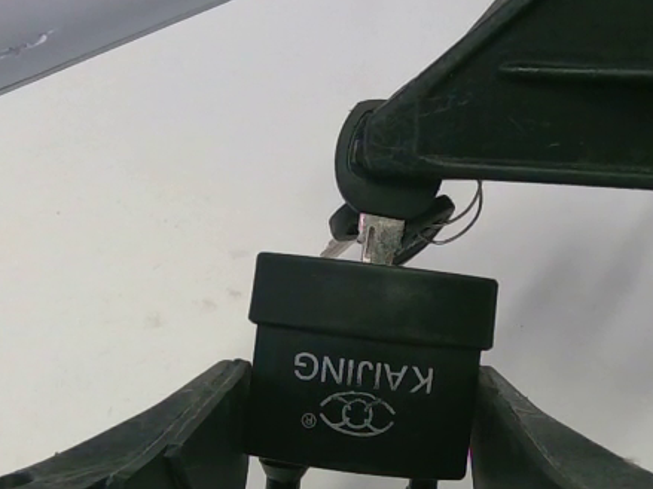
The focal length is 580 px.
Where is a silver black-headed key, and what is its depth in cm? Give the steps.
Pixel: (374, 238)
Endpoints: (358, 236), (400, 243)
Size in pixels = sqrt((400 - 358)^2 + (243 - 236)^2) = 43 px
Physical size: about 1.1 cm
Distance from the camera = focal length * physical size / size in pixels = 580 * 1.1 / 43 = 14.8 cm
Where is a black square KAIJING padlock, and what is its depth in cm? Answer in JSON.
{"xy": [372, 376], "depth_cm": 13.0}
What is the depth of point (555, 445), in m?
0.091
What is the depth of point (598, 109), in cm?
12.7
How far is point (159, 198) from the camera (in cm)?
37.9
